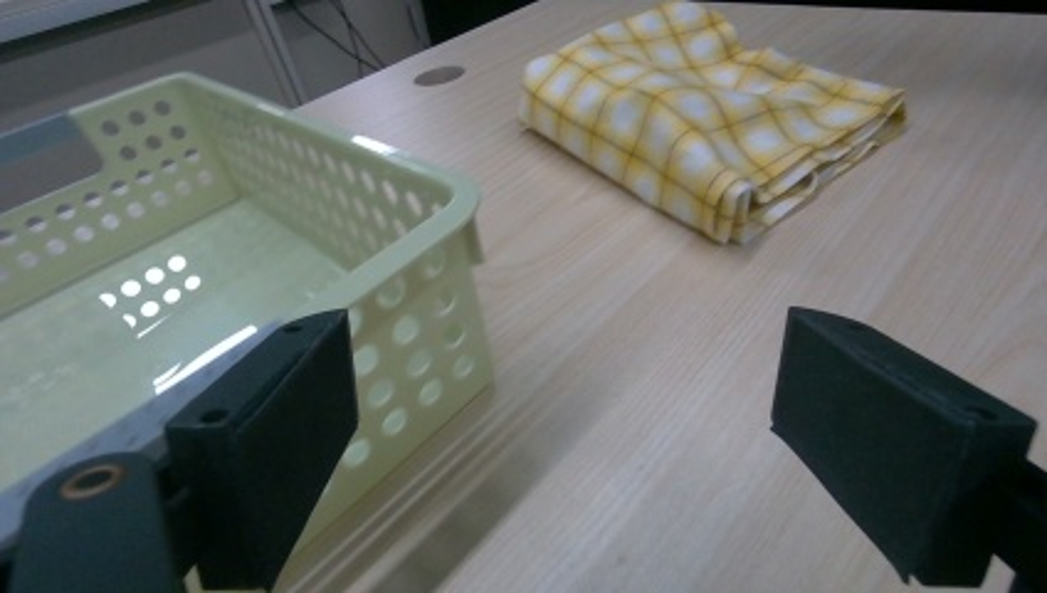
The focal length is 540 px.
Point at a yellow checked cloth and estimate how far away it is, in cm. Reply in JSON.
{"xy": [709, 122], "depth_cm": 26.6}
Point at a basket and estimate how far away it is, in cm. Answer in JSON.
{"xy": [248, 221], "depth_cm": 34.0}
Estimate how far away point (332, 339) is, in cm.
8.6
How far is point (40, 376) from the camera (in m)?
0.256
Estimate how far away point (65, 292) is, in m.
0.310
